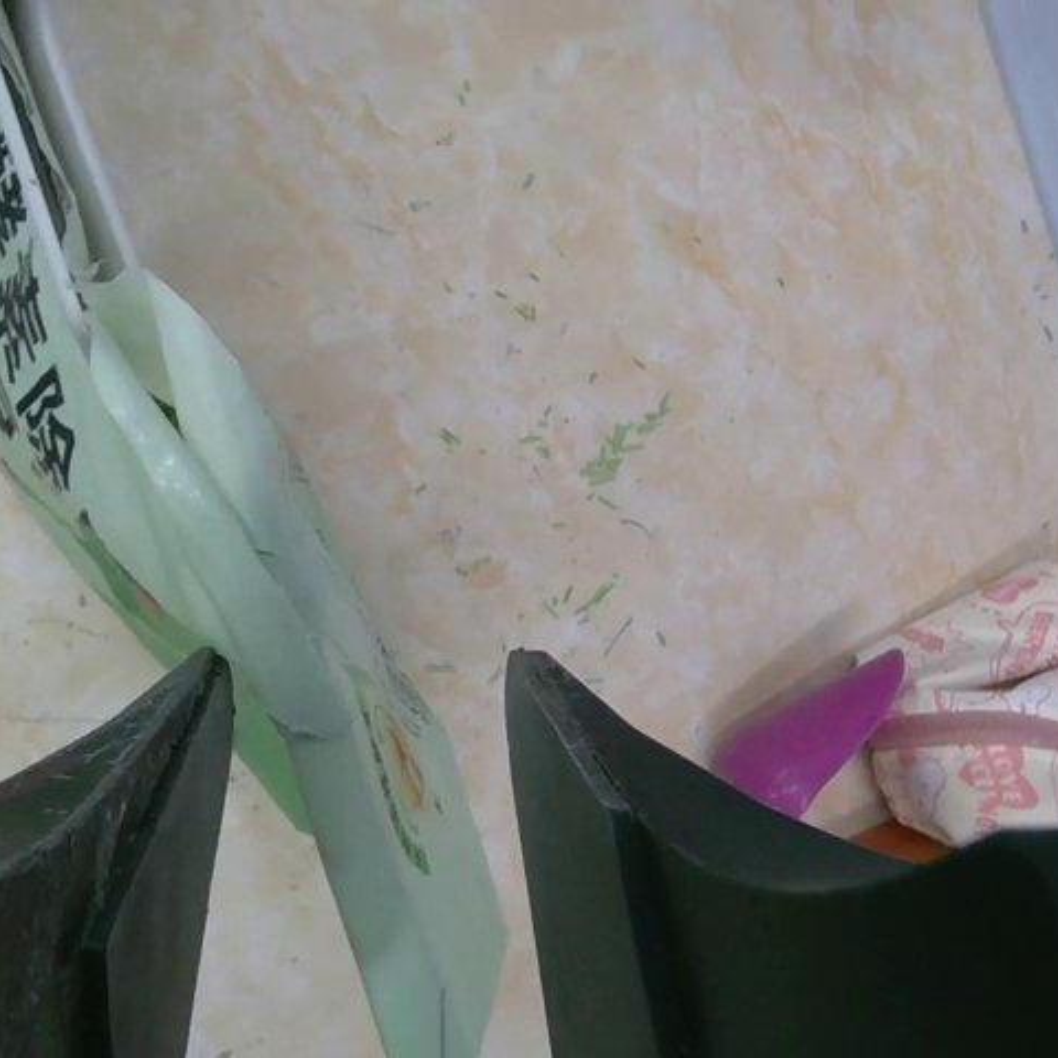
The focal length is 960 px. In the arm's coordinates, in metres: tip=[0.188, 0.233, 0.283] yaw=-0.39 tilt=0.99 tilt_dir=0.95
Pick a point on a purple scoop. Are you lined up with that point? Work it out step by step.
Purple scoop: at (794, 748)
Where the gripper would land if lowered vertically: (171, 629)
Error right in the picture ≈ 0.282 m
Error up in the picture ≈ -0.055 m
Picture right, in the arm's axes = (cos(yaw), sin(yaw)) = (cos(-0.39), sin(-0.39)) = (0.925, -0.380)
Picture up, in the arm's axes = (-sin(yaw), cos(yaw)) = (0.380, 0.925)
Move = error right · picture right + error up · picture up = 0.282 · (0.925, -0.380) + (-0.055) · (0.380, 0.925) = (0.240, -0.158) m
Target = tip + move = (0.188, 0.233) + (0.240, -0.158) = (0.428, 0.075) m
Length of the move = √(0.240² + (-0.158)²) = 0.287 m
Lined up (within 0.02 m)? 0.287 ≥ 0.02, so no
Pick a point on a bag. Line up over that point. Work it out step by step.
Bag: at (117, 419)
Where the gripper would land if lowered vertically: (171, 629)
Error right in the picture ≈ -0.039 m
Error up in the picture ≈ 0.038 m
Picture right, in the arm's axes = (cos(yaw), sin(yaw)) = (cos(-0.39), sin(-0.39)) = (0.925, -0.380)
Picture up, in the arm's axes = (-sin(yaw), cos(yaw)) = (0.380, 0.925)
Move = error right · picture right + error up · picture up = -0.039 · (0.925, -0.380) + 0.038 · (0.380, 0.925) = (-0.022, 0.050) m
Target = tip + move = (0.188, 0.233) + (-0.022, 0.050) = (0.166, 0.283) m
Length of the move = √((-0.022)² + 0.050²) = 0.055 m
Lined up to begin with (within 0.02 m)? 0.055 ≥ 0.02, so no
